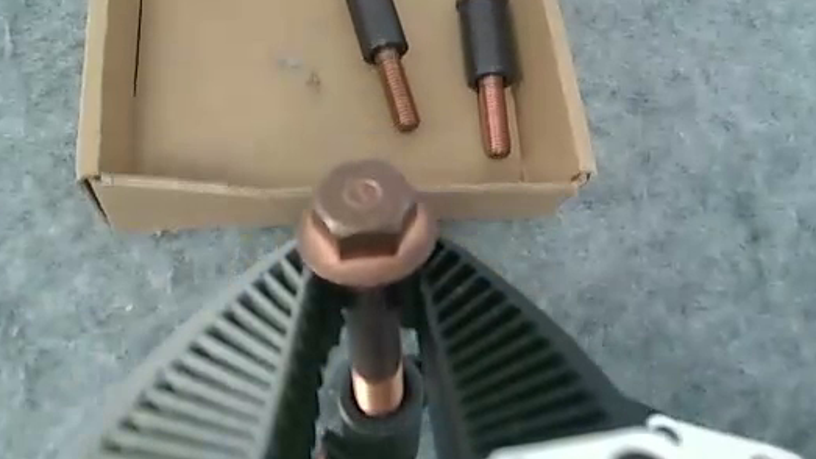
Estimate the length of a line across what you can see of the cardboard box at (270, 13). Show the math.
Physical size ~ 15.5 cm
Endpoints: (88, 20), (558, 3)
Size in the image = sqrt((558 - 88)**2 + (20 - 3)**2) = 470 px
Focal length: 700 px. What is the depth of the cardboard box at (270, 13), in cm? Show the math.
Distance from the camera = focal length * physical size / size in the image = 700 * 15.5 / 470 = 23.1 cm
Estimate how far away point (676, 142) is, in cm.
28.0
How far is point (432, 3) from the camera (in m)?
0.29
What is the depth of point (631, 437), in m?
0.08
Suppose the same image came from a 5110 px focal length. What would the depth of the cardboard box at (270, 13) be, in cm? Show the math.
Distance from the camera = focal length * physical size / size in the image = 5110 * 15.5 / 470 = 168.5 cm
